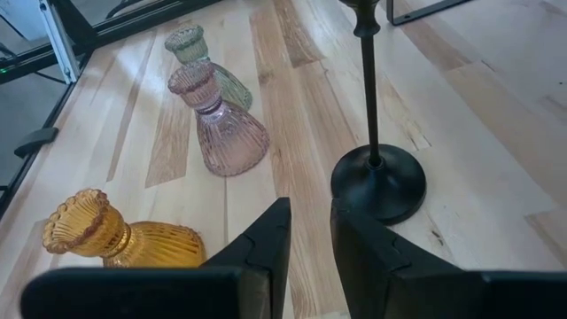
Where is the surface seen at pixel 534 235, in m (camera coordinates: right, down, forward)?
(0.152, 0.045, 0.174)

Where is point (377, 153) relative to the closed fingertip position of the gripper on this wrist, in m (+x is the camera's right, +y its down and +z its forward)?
(0.053, -0.024, 0.087)

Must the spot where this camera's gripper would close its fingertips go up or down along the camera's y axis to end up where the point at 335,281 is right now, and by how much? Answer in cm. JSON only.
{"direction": "down", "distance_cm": 6.0}

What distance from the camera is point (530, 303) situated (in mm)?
35

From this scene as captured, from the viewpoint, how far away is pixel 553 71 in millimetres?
241

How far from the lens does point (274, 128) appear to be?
0.959ft

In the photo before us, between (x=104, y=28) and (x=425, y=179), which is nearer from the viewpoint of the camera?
(x=425, y=179)

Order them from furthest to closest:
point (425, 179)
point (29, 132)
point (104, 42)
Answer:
point (104, 42), point (29, 132), point (425, 179)

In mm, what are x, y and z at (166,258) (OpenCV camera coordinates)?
(-82, 68, 202)

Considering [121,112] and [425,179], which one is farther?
[121,112]

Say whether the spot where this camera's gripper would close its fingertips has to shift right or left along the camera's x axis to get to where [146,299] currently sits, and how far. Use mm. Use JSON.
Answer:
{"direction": "left", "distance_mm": 27}

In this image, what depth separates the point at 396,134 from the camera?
0.25m

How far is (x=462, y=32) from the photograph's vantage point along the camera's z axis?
0.988 feet

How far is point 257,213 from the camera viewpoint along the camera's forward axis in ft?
0.78

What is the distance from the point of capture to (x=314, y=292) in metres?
0.19

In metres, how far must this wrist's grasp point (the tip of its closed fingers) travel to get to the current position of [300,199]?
0.12

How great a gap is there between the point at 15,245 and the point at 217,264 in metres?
0.35

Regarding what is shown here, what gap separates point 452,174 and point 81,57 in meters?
0.65

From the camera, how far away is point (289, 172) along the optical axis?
25.4 centimetres

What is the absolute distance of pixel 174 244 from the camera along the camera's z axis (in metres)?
0.21

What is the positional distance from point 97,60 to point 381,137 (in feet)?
1.78

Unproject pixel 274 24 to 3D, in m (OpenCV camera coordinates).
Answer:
(-0.015, -0.202, 0.425)

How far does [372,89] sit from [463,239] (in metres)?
0.12

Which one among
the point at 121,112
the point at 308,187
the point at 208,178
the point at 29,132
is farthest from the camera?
the point at 29,132

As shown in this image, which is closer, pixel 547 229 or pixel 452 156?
pixel 547 229

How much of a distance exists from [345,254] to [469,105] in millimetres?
222
